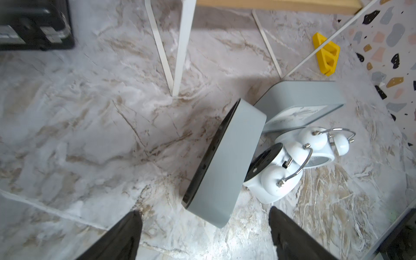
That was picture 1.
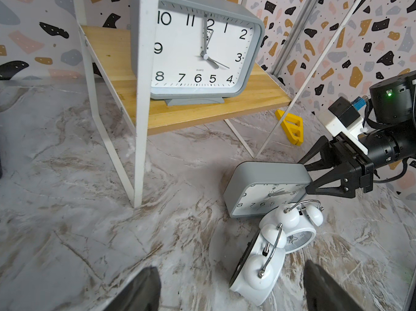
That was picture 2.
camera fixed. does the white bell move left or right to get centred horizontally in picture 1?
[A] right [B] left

B

